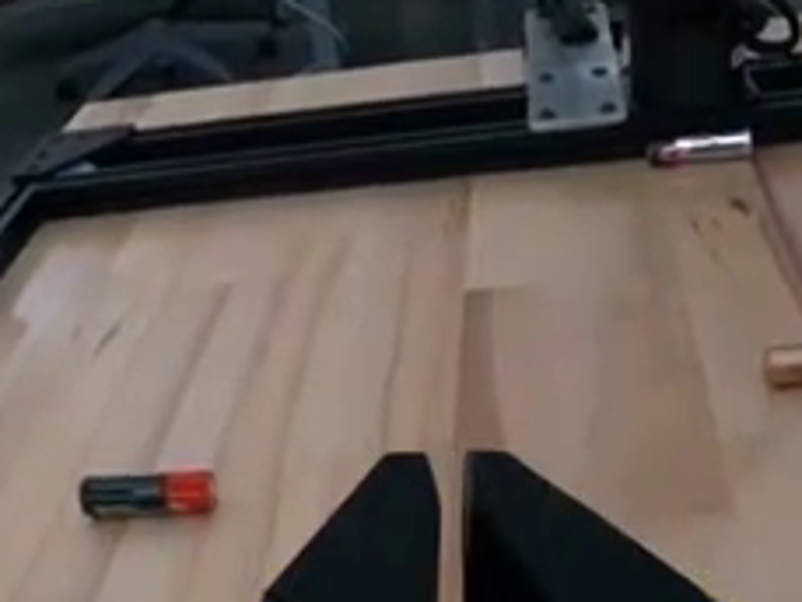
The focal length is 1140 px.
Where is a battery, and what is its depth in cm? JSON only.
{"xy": [159, 491], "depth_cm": 40.7}
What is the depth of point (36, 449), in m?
0.47
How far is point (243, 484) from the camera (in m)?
0.42
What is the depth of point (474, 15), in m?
3.07
